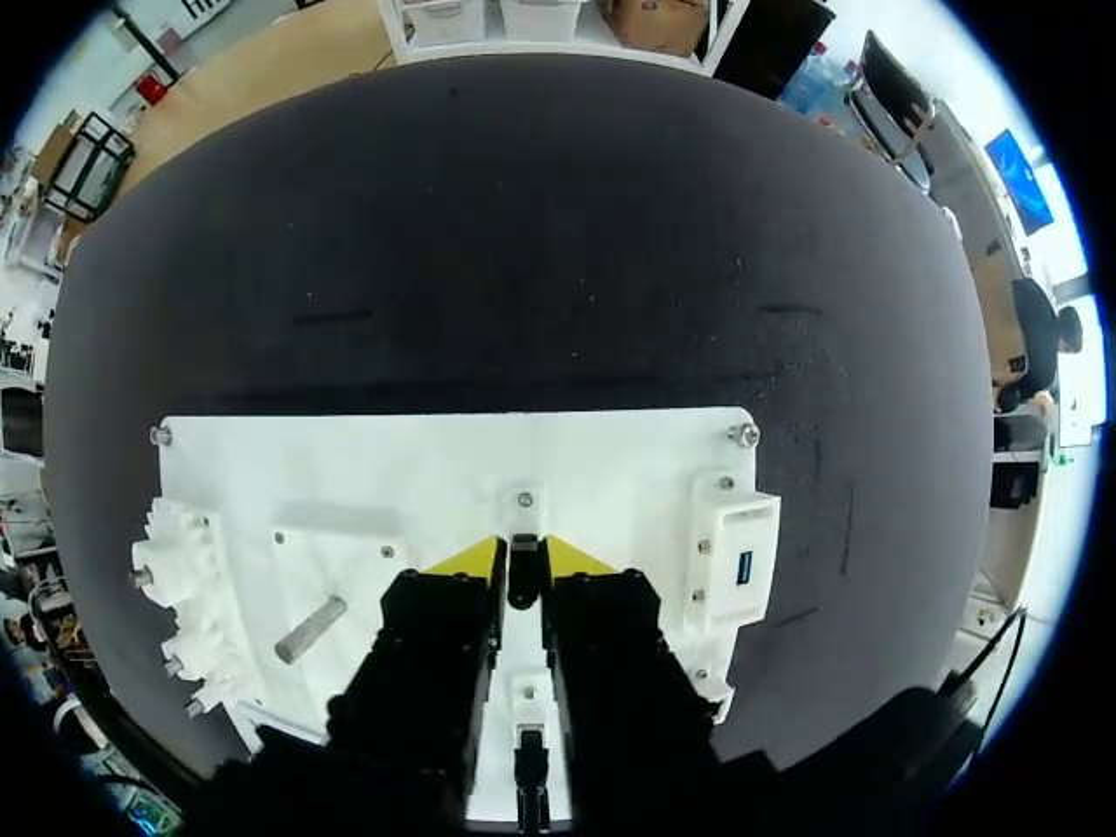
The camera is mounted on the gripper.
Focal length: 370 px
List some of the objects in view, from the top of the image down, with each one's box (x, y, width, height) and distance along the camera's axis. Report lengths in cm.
white plastic board: [153, 408, 626, 413], 12.2 cm
gray metal cylinder: [274, 596, 73, 68], 7.4 cm

